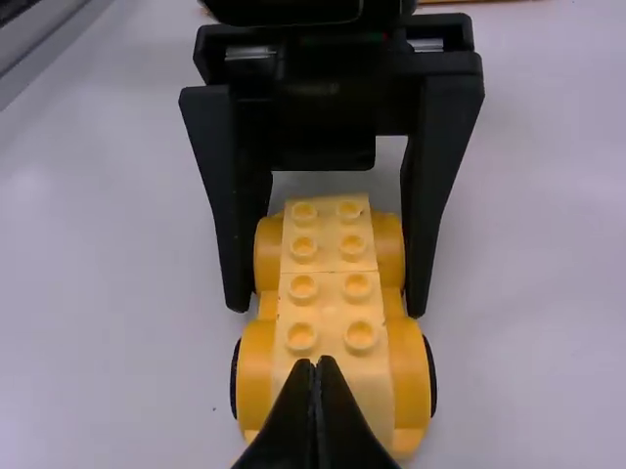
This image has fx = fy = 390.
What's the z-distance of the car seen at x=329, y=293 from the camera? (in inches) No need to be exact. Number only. 5
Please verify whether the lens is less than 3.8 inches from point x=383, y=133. No.
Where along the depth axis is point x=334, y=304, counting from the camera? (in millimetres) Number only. 114
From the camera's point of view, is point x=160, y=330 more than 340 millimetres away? No.
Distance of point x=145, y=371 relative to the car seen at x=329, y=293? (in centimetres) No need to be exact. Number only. 8
